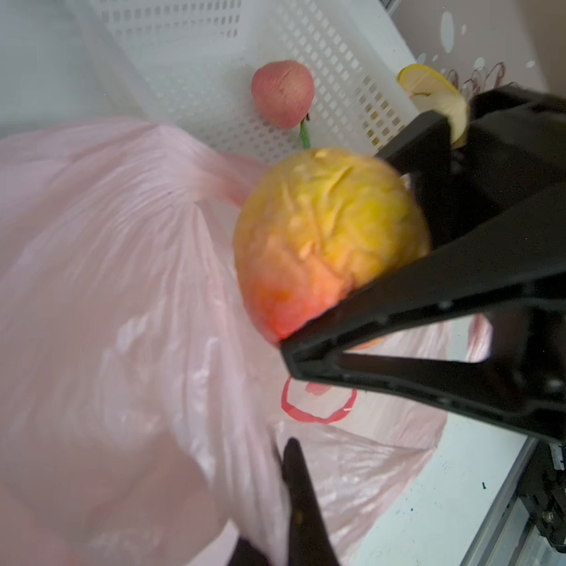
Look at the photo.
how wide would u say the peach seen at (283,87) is Somewhere near 68 millimeters.
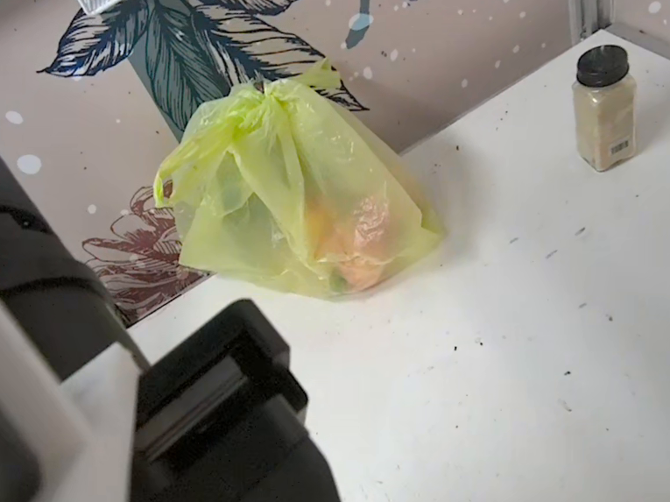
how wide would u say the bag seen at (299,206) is Somewhere near 252 millimeters.
